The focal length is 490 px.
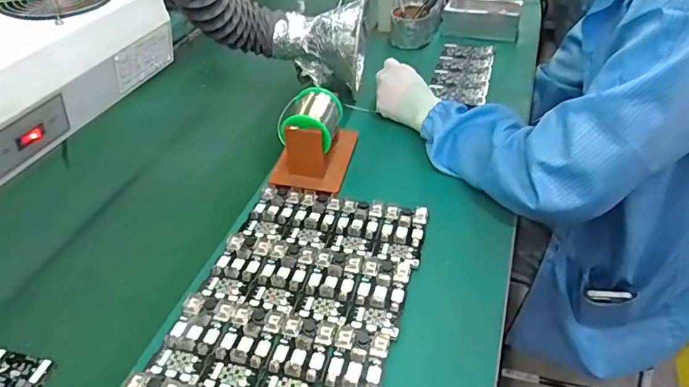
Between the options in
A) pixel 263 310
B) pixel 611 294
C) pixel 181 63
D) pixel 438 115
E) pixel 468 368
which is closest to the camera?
pixel 468 368

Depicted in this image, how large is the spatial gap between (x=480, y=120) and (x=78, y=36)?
19.12 inches

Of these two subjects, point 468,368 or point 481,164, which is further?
point 481,164

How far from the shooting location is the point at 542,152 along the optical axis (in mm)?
564

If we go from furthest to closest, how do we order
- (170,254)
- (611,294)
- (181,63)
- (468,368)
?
(181,63) > (611,294) > (170,254) > (468,368)

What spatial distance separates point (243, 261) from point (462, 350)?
0.26 m

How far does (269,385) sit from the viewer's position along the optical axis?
0.46m

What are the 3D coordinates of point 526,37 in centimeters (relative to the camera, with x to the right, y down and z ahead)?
(36.2, -31.0, 96.5)

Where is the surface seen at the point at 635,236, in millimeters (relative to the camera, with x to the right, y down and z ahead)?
(415, 61, 693)

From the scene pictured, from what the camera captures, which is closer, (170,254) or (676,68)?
(676,68)

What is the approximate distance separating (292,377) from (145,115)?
58.3cm

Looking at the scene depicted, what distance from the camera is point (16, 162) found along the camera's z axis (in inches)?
18.32

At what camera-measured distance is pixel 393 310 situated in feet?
1.68

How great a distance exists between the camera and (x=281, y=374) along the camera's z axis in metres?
0.46

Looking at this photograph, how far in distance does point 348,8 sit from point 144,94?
1.314 ft

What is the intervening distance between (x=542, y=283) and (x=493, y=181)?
13.07 inches

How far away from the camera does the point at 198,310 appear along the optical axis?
520 millimetres

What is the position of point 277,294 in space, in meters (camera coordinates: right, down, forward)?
(-0.073, 0.110, 0.531)

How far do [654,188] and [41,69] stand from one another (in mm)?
719

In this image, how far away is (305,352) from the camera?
1.576 ft

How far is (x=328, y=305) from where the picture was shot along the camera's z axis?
1.700 ft

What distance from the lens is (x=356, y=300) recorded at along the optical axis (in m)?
0.52

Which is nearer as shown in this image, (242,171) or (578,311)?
(242,171)
